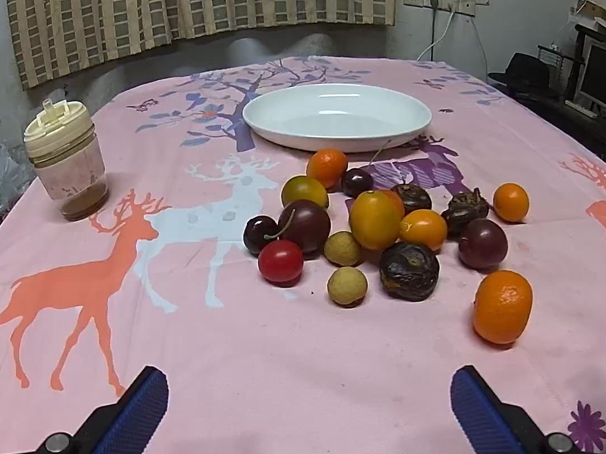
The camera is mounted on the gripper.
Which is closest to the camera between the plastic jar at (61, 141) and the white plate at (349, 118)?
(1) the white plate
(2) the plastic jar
2
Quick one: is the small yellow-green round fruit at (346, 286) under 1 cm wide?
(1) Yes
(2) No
2
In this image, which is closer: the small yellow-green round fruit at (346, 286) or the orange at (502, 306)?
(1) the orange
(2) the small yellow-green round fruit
1
